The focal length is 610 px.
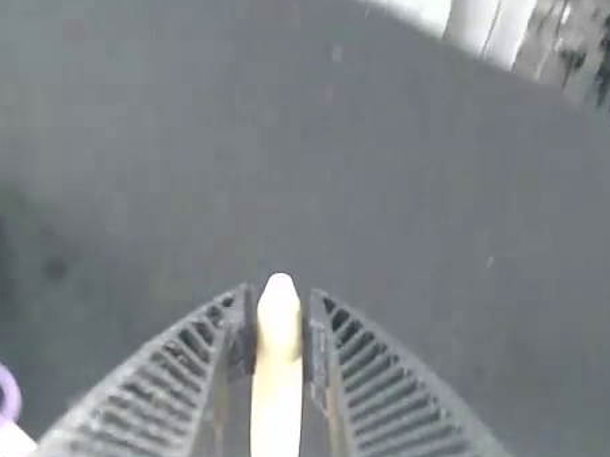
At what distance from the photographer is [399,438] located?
90 millimetres

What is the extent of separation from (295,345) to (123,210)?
0.186m

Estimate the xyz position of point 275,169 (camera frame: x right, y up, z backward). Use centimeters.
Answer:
(-1.5, 2.9, -30.6)

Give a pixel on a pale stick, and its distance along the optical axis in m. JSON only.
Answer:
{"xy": [275, 404], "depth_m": 0.135}

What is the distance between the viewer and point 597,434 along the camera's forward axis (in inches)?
11.35

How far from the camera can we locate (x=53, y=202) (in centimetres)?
29.1

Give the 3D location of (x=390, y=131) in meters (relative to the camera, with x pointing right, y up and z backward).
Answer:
(0.044, 0.050, -0.318)

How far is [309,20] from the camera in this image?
0.329m

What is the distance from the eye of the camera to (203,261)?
0.291 meters

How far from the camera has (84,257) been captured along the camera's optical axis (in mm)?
286

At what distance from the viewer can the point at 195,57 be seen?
0.318 m

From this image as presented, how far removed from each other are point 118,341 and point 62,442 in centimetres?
19.7

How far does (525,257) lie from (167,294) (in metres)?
0.176

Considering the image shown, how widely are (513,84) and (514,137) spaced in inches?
1.23

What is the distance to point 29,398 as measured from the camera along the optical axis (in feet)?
0.880
